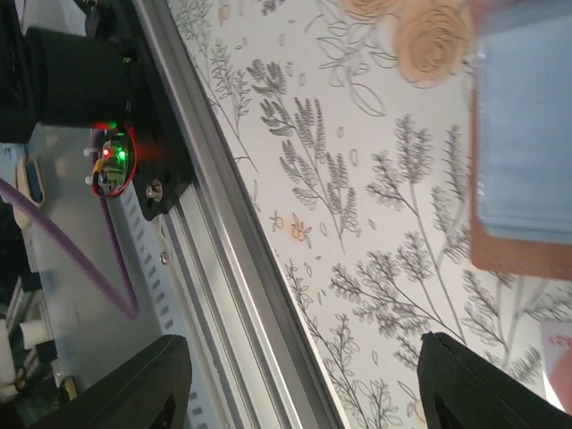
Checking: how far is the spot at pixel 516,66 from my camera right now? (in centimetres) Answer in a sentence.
From the viewpoint of this photo, the spot at pixel 516,66 is 11 centimeters away.
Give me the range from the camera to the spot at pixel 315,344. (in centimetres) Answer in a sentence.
The camera depth at the spot at pixel 315,344 is 19 centimeters.
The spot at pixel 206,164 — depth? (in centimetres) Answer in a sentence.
Measured from the camera, the spot at pixel 206,164 is 24 centimeters away.
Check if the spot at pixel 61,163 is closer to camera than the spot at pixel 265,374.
no
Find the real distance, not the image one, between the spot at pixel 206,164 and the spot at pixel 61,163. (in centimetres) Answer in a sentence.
The estimated distance from the spot at pixel 61,163 to the spot at pixel 206,164 is 31 centimeters.
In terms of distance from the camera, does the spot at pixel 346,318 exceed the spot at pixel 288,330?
no
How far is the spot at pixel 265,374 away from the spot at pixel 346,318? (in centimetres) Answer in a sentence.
distance from the spot at pixel 265,374 to the spot at pixel 346,318 is roughly 7 centimeters
